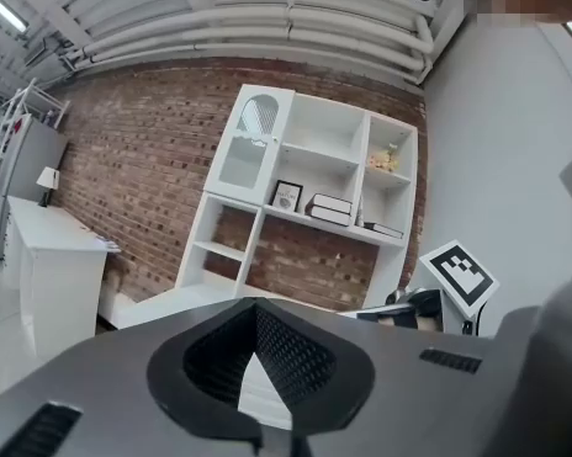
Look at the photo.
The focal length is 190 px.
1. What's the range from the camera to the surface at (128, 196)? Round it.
It's 109cm away.
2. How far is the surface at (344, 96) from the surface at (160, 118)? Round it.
The distance is about 146cm.
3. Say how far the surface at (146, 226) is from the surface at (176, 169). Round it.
They're about 47cm apart.
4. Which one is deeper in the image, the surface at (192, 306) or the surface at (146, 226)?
I'd go with the surface at (146, 226).
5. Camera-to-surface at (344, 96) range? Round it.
Maybe 118cm.
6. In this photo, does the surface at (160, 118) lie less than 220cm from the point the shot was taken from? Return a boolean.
True
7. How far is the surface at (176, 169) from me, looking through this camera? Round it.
Around 111cm.
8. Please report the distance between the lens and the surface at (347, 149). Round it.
Approximately 108cm.
